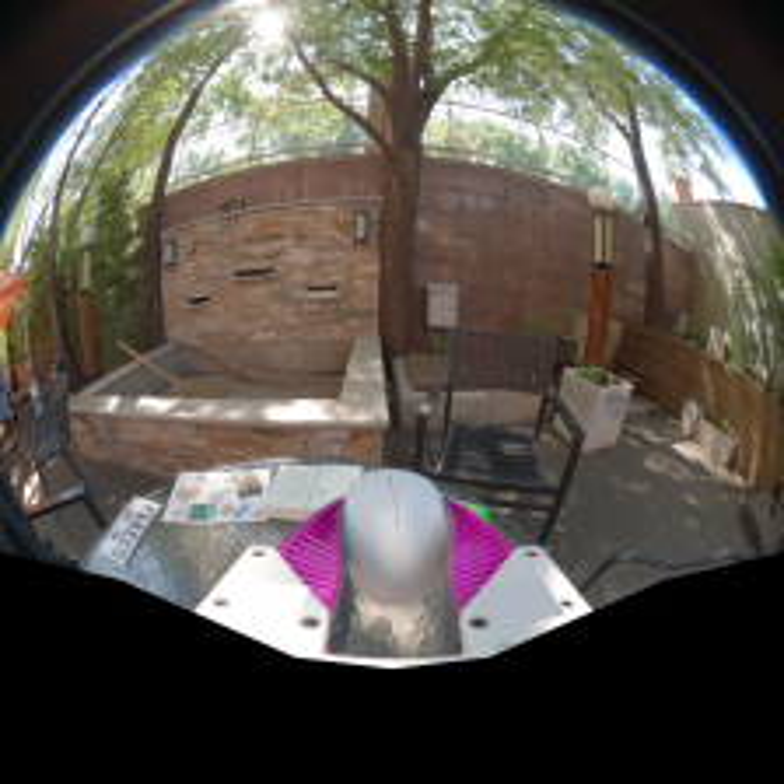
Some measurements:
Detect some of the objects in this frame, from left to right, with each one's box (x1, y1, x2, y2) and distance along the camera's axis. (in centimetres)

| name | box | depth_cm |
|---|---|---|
| tree | [144, 42, 234, 350] | 242.6 |
| open book | [262, 466, 364, 522] | 47.9 |
| wall lamp | [354, 210, 371, 242] | 260.3 |
| black metal chair | [413, 329, 584, 542] | 117.2 |
| gray electrical box | [427, 284, 458, 329] | 307.6 |
| white planter box | [553, 368, 634, 452] | 177.6 |
| outdoor lamp post | [584, 189, 612, 364] | 170.1 |

